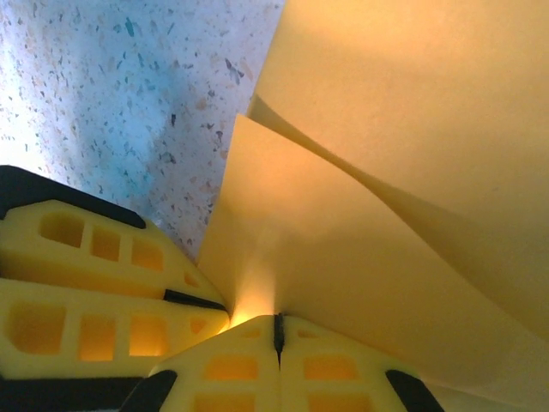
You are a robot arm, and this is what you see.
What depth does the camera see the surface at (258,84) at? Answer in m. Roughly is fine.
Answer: 0.08 m
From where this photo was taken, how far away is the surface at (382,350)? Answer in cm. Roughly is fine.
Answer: 8 cm
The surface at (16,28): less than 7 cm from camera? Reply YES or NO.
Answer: NO
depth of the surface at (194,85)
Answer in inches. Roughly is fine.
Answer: 3 in
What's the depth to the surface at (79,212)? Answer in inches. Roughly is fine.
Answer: 4 in
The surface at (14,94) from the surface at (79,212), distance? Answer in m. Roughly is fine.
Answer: 0.10 m
